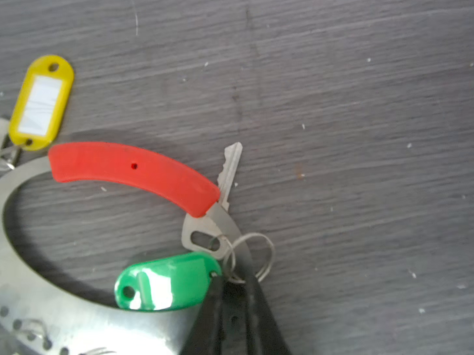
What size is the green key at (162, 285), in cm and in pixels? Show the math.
Real span ≈ 4.8 cm
Opposite edges: (115, 295), (221, 273)
Span in the image = √((221 - 115)² + (295 - 273)²) = 108 px
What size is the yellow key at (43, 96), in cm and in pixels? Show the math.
Real span ≈ 4.9 cm
Opposite edges: (26, 150), (57, 56)
Span in the image = √((57 - 26)² + (150 - 56)²) = 99 px
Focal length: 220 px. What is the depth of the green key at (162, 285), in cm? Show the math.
Distance = focal length · real span / span in the image = 220 · 4.8 / 108 = 9.8 cm
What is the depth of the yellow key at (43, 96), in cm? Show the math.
Distance = focal length · real span / span in the image = 220 · 4.9 / 99 = 10.9 cm
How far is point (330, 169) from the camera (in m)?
0.110
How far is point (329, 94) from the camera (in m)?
0.115
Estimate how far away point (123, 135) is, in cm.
11.4
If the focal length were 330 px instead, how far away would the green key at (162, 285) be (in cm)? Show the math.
Distance = focal length · real span / span in the image = 330 · 4.8 / 108 = 14.7 cm
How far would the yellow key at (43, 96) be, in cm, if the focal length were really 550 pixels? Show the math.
Distance = focal length · real span / span in the image = 550 · 4.9 / 99 = 27.2 cm
